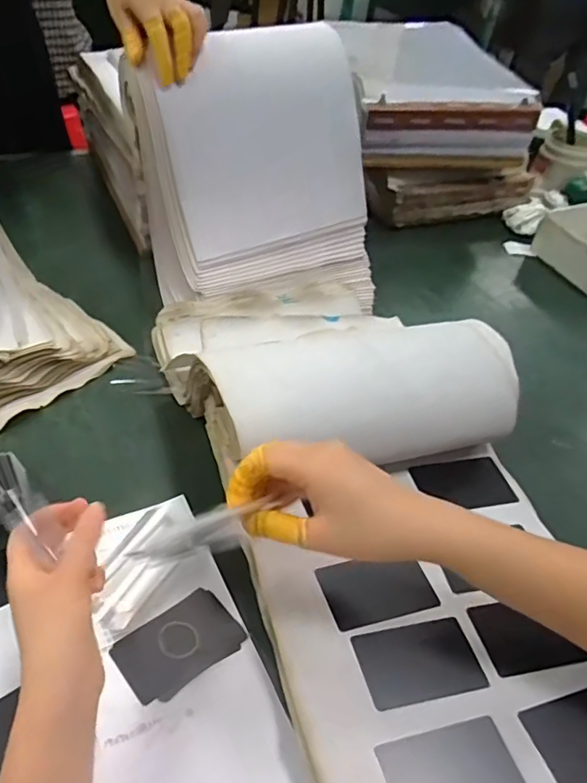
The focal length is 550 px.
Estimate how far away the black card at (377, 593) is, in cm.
43.4
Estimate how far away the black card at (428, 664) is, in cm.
39.8
